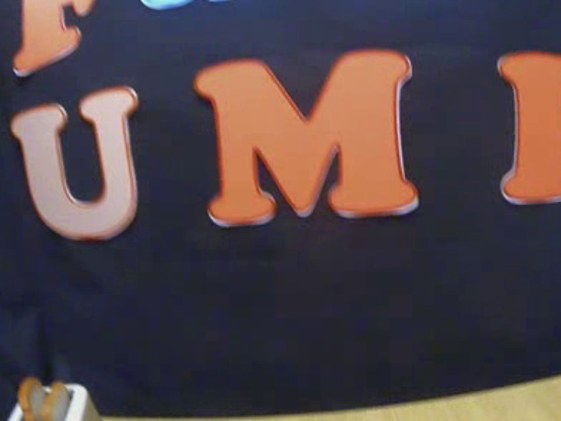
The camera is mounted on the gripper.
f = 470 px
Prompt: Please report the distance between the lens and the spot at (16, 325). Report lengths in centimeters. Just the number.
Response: 92.5

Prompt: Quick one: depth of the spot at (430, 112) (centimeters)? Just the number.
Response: 73.5

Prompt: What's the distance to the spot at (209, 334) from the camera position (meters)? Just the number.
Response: 0.860

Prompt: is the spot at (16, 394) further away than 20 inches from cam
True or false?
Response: True

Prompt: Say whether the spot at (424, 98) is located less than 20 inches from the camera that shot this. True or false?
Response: False

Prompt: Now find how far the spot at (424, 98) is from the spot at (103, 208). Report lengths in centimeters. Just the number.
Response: 60.8

